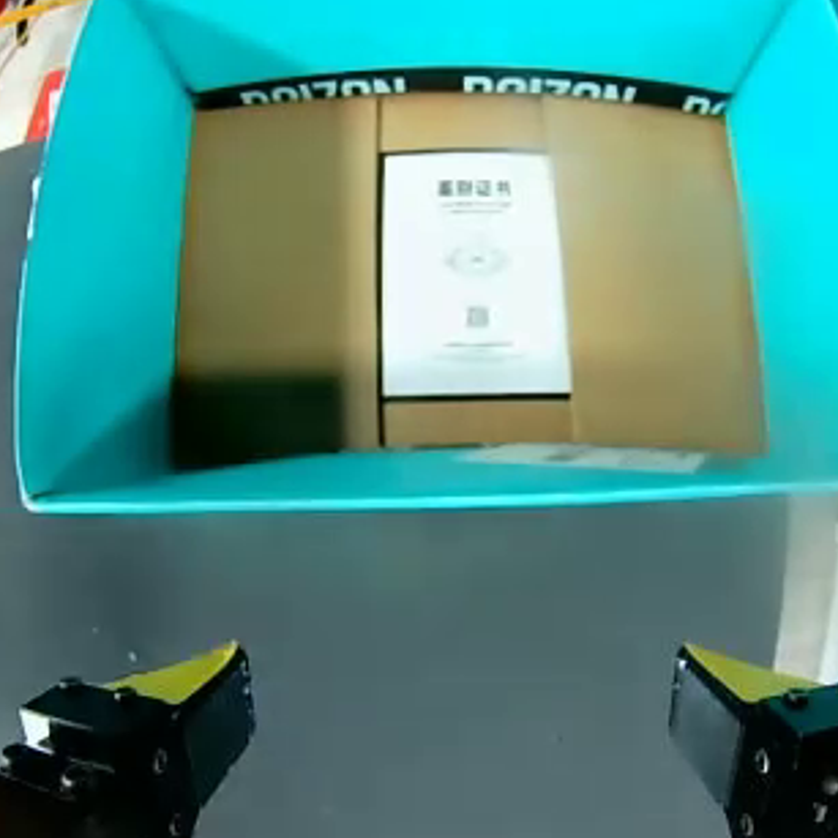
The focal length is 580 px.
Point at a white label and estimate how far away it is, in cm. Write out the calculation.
Pixel: (473, 301)
Opposite edges: (382, 275), (559, 273)
Size in pixels = sqrt((559 - 382)^2 + (275 - 273)^2) = 177 px
Physical size ≈ 11.1 cm
Distance from the camera = focal length * physical size / size in pixels = 580 * 11.1 / 177 = 36.4 cm
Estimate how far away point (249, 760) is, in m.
0.35
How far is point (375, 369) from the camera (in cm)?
34.6
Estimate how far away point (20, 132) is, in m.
1.11
